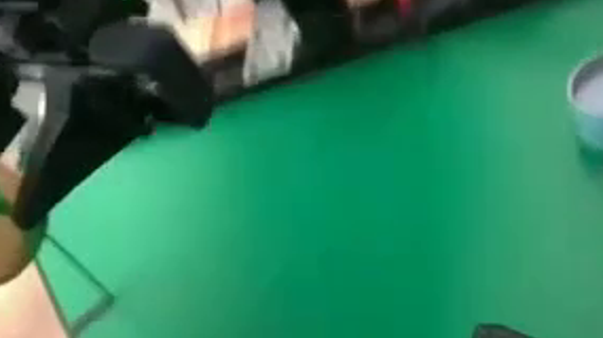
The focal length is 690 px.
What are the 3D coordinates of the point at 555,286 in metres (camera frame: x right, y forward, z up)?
(0.148, 0.440, -0.071)

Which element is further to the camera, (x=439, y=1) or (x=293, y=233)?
(x=439, y=1)

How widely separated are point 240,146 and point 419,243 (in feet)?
0.710

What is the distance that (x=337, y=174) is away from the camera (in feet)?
1.888

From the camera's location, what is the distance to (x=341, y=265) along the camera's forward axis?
509mm

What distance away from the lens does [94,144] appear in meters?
0.332

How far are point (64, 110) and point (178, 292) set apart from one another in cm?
27.2

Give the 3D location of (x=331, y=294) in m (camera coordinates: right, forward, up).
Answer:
(0.020, 0.494, -0.089)

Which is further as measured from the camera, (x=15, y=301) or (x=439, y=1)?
(x=439, y=1)

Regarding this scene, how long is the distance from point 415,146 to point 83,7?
0.302 m

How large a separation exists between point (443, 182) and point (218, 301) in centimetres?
18.8

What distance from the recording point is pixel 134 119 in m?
0.337

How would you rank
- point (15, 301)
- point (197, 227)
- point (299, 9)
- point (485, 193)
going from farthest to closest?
point (299, 9) → point (197, 227) → point (485, 193) → point (15, 301)

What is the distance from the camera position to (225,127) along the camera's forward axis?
0.677 metres

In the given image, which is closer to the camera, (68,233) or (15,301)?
(15,301)

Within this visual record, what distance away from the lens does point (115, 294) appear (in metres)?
0.576

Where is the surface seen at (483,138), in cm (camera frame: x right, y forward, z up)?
(13.0, 54.4, 2.1)

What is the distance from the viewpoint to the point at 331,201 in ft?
1.826

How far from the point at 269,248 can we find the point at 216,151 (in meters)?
0.148

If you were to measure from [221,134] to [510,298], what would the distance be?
32.7 centimetres

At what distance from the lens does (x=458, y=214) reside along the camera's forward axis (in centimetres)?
50.3

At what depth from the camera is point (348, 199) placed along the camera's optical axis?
1.809 ft

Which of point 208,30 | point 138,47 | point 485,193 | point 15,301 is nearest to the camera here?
point 138,47
